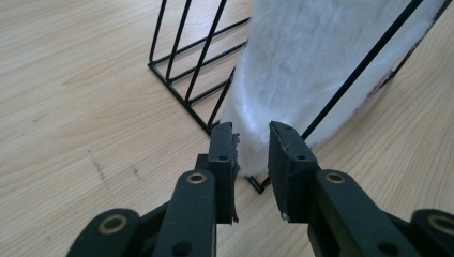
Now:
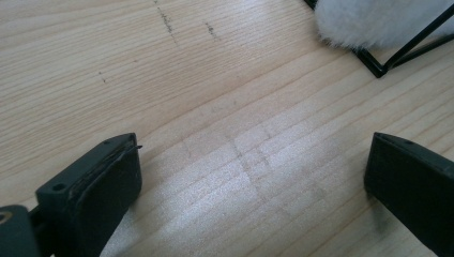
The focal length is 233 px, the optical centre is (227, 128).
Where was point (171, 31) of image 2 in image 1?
[104, 178]
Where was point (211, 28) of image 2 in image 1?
[136, 170]
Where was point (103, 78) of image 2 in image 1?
[47, 236]
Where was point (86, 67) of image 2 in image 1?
[31, 228]
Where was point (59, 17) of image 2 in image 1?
[1, 180]
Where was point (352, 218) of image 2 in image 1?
out of view
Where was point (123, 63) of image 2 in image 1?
[65, 217]
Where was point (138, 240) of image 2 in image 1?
out of view
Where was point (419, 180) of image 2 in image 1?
on the gripper
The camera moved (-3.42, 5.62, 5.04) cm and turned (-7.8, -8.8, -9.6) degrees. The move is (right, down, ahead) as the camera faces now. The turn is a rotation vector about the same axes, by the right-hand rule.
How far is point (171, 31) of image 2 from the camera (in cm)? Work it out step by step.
Same point in image 1: (104, 178)
Lens distortion: small
With the camera's turn undone = (104, 178) rotated by (7.8, 8.8, 9.6) degrees = (144, 127)
Parallax in y = 127 - 31 = 96 px
Pixels from centre = 127 - 128 = -1 px
Depth = (focal length * move down - pixels from centre * move ahead) / parallax = (233 * 5.62 - (-1) * 5.04) / 96 = (1309.46 - (-5.04)) / 96 = 1314.5 / 96 = 13.7 cm
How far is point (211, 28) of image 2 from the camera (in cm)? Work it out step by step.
Same point in image 1: (136, 170)
Lens distortion: small
With the camera's turn undone = (136, 170) rotated by (7.8, 8.8, 9.6) degrees = (173, 125)
Parallax in y = 125 - 28 = 97 px
Pixels from centre = 125 - 128 = -3 px
Depth = (focal length * move down - pixels from centre * move ahead) / parallax = (233 * 5.62 - (-3) * 5.04) / 97 = (1309.46 - (-15.12)) / 97 = 1324.58 / 97 = 13.7 cm
